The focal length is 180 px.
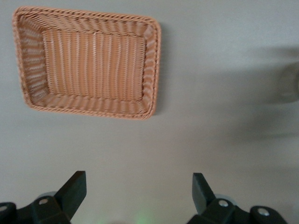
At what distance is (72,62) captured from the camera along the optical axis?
1.609ft

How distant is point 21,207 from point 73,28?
63.0 centimetres

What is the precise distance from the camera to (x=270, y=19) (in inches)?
17.95

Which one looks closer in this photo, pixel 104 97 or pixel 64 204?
pixel 64 204

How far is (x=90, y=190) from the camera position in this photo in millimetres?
610

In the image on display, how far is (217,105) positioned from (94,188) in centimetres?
48.1

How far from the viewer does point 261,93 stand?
50.8 cm

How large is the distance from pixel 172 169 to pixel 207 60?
346mm

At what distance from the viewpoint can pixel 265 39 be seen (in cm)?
46.9

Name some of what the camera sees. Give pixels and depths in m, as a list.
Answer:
- basket (28, 70): 0.456 m

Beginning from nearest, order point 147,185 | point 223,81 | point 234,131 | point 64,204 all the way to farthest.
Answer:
point 64,204
point 223,81
point 234,131
point 147,185

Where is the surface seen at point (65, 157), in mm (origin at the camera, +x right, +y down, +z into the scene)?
(-274, 141, 578)

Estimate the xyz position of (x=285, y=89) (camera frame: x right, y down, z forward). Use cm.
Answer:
(37.8, -6.9, 50.4)

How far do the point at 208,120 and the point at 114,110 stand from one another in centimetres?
27.4

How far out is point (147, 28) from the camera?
0.427 metres

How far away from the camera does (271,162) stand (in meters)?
0.567

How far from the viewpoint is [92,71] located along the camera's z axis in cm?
49.7

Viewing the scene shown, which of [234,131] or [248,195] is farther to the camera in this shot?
[248,195]
